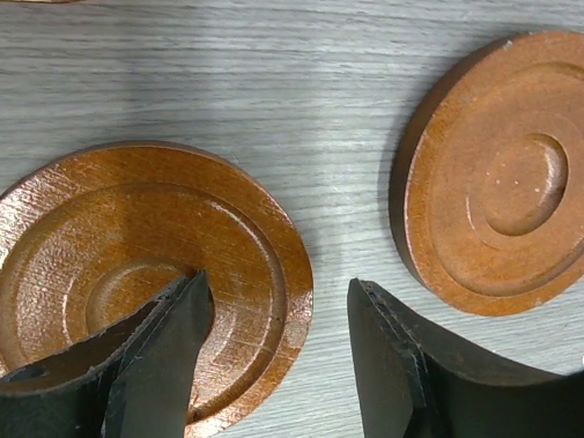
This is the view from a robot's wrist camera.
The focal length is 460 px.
Quick one: point x=106, y=392 or point x=285, y=316, which is farther out from the camera?
Point x=285, y=316 is further.
Find the real distance, not the image one, between the brown coaster at x=90, y=267 and point x=302, y=19.
Looks like 9.9 cm.
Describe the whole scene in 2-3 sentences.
Two round brown discs with recessed centers lie on a grey wood-grain surface, one at the left and one at the upper right, both partly cut off by the frame. Two black gripper fingers come in from the bottom, the left one overlapping the left disc. A sliver of another brown object shows at the top left edge.
Quick one: depth of the brown coaster at x=90, y=267?
It's roughly 13.5 cm from the lens.
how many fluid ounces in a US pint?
16 fluid ounces
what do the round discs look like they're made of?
They look like brown stained or varnished wood.
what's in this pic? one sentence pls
A black two-fingered gripper is over round brown discs with circular grooves, lying on a grey wood-grain surface.
